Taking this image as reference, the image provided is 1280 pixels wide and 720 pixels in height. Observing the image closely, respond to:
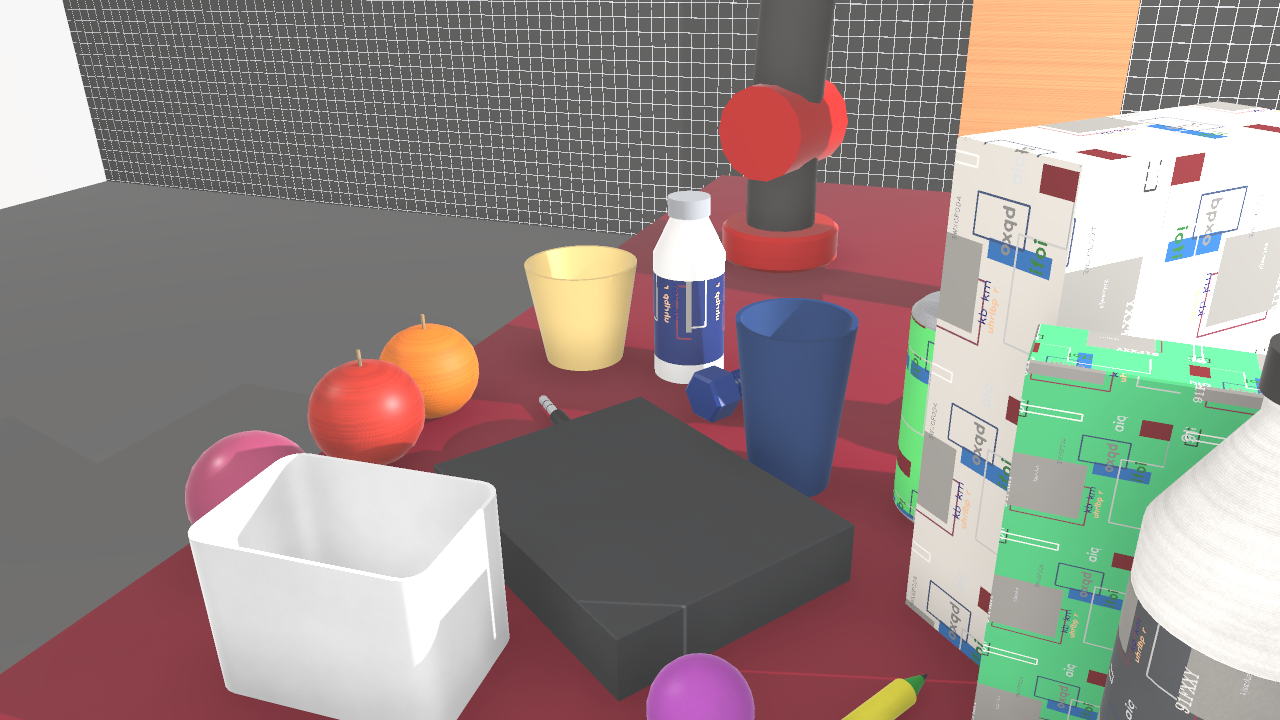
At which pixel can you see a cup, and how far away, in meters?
[582, 306], 0.703 meters

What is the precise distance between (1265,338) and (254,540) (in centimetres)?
45.6

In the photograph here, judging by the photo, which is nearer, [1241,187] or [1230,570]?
[1230,570]

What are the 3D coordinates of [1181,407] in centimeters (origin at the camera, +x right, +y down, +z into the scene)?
(17.2, 1.5, 31.0)

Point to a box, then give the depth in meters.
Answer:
(651, 539), 0.469 meters

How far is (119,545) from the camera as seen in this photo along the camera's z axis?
2054mm

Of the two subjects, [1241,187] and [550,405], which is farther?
[550,405]

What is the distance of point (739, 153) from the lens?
0.912m

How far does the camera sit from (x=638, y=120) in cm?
384.6

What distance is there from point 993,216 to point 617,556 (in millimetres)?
224

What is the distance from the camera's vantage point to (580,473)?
20.78 inches

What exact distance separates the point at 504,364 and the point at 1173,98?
3082mm

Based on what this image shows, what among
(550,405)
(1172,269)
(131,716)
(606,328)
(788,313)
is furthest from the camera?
(606,328)

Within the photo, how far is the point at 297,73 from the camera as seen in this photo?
4409 mm

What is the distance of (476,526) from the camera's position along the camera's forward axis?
1.342 feet

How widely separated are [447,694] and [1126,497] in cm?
27.0

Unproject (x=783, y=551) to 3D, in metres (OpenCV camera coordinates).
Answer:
(0.068, 0.090, 0.458)

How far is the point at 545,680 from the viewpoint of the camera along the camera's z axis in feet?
1.416

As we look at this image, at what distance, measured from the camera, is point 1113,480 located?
0.328 meters
